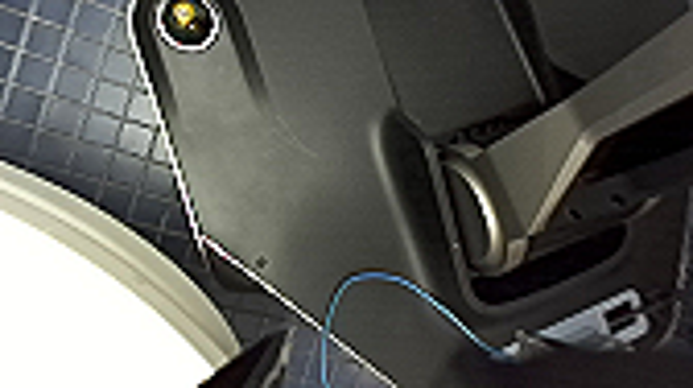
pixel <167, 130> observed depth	13.2 in
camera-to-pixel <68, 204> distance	8.9 in
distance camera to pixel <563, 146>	10.6 in
